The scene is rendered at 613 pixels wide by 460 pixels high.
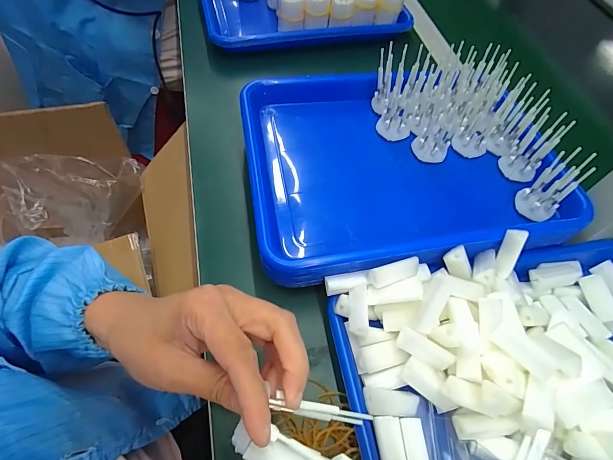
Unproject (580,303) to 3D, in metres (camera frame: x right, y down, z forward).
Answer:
(0.265, 0.071, 0.347)

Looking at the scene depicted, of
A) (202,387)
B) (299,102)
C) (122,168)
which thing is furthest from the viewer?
(122,168)

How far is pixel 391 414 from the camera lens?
28.8 cm

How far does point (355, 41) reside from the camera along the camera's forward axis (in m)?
0.581

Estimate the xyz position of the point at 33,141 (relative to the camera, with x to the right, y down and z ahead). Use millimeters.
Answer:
(-446, -144, 584)

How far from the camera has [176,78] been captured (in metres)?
0.920

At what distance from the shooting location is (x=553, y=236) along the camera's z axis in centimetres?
35.8

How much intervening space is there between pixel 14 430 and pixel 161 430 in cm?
16.7

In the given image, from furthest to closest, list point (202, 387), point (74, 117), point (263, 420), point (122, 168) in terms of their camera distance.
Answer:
1. point (122, 168)
2. point (74, 117)
3. point (202, 387)
4. point (263, 420)

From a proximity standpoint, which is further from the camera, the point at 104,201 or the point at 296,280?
the point at 104,201

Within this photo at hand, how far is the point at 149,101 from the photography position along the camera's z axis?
983 millimetres

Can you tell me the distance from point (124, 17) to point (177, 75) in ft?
0.519

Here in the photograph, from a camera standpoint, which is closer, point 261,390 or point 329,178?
point 261,390

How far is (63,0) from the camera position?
0.773m

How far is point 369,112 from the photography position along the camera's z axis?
0.448m

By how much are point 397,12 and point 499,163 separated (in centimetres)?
33.7

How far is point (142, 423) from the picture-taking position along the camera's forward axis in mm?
313

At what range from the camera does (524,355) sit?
0.868 ft

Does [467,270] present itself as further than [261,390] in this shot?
Yes

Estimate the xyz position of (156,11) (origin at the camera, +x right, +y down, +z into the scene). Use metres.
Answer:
(-0.338, -0.491, 0.805)

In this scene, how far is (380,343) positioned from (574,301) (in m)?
0.203

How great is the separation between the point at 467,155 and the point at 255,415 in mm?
360

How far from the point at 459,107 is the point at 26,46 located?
3.268 feet
